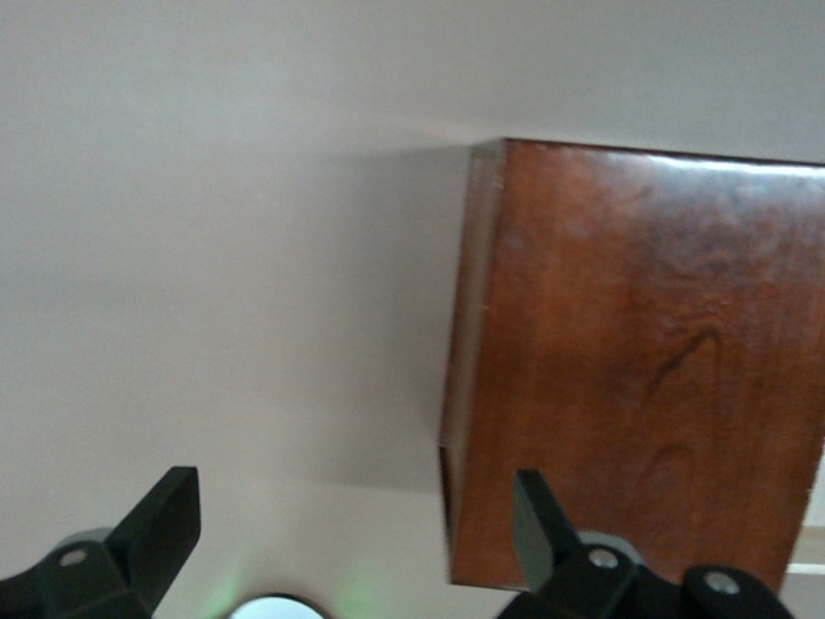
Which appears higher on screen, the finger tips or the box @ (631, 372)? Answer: the box @ (631, 372)
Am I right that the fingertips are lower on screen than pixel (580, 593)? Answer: no
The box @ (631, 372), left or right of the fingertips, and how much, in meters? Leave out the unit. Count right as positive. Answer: 0.181
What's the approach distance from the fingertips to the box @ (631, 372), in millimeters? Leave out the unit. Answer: 209
